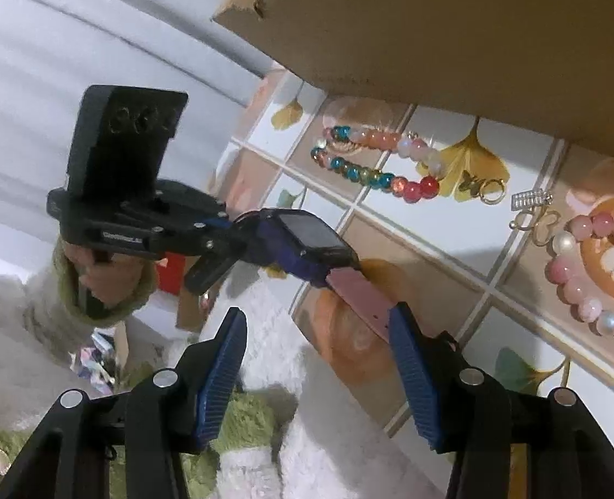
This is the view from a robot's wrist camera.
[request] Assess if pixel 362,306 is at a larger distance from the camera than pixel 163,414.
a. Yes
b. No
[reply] a
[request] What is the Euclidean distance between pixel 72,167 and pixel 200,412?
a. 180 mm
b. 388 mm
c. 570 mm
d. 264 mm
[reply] a
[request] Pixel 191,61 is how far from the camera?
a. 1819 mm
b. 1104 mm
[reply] b
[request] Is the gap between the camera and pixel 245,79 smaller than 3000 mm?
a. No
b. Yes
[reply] b
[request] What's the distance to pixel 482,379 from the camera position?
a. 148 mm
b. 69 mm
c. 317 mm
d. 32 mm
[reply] b
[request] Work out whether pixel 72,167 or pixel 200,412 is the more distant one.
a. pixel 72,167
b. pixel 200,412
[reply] a
